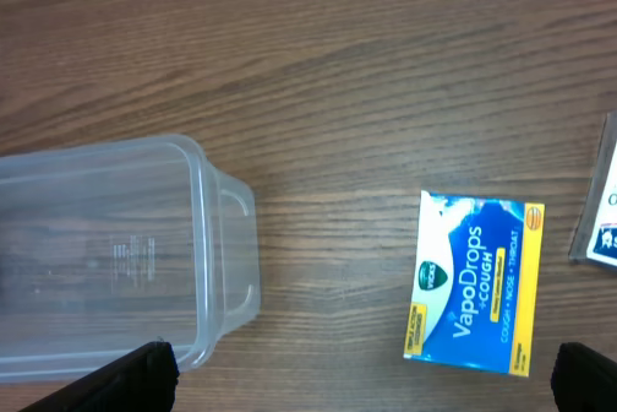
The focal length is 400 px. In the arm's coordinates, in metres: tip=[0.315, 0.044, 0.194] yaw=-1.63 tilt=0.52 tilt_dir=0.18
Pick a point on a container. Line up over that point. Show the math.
Container: pixel (113, 225)
Going straight down, the gripper lands at: (397, 288)
Gap right in the picture ≈ -0.242 m
Gap up in the picture ≈ 0.049 m
Picture right, in the arm's axes = (cos(yaw), sin(yaw)) = (cos(-1.63), sin(-1.63)) = (-0.059, -0.998)
Picture up, in the arm's axes = (-sin(yaw), cos(yaw)) = (0.998, -0.059)
Move = gap right * picture right + gap up * picture up = -0.242 * (-0.059, -0.998) + 0.049 * (0.998, -0.059) = (0.063, 0.239) m
Target = tip + move = (0.315, 0.044) + (0.063, 0.239) = (0.378, 0.283) m
Length of the move = sqrt(0.063^2 + 0.239^2) = 0.247 m
Lined up before moving (within 0.02 m)? 0.247 >= 0.02, so no
